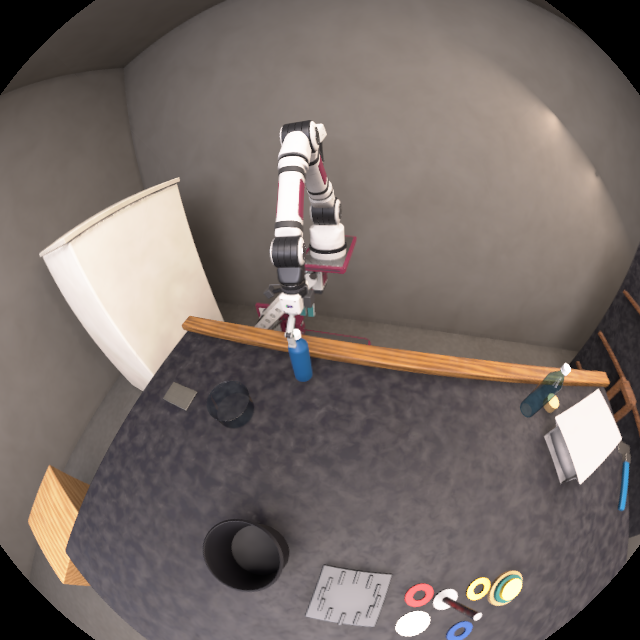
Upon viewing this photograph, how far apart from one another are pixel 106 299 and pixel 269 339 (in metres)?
0.83

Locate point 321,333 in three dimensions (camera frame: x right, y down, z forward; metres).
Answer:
(0.011, 0.101, 1.766)

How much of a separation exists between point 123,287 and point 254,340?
752 millimetres

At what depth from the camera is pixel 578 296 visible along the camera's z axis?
4.013 ft

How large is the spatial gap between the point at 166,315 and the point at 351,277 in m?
1.40

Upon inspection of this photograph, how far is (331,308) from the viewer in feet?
7.18

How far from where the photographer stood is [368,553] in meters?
0.38

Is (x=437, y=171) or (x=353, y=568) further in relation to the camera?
(x=437, y=171)

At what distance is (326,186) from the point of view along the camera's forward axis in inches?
28.32

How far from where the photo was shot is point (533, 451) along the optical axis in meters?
0.48

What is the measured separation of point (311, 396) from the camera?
0.77 m

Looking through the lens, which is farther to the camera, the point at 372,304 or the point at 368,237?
the point at 372,304

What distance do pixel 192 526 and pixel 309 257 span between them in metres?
1.10

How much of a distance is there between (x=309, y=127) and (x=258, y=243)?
1.53 metres

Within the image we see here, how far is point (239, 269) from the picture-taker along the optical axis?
7.079 feet

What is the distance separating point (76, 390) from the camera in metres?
1.26

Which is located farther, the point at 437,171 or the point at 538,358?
the point at 538,358

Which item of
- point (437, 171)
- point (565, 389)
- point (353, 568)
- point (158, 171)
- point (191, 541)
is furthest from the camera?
point (158, 171)

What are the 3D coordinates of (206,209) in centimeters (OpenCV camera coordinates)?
(-101.2, -98.5, 177.6)

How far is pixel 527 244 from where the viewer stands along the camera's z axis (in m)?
1.21

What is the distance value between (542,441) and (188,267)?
1995mm

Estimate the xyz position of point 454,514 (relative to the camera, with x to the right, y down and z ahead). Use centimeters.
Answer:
(37.3, 54.0, 41.9)

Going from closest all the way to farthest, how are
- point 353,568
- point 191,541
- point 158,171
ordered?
point 353,568, point 191,541, point 158,171
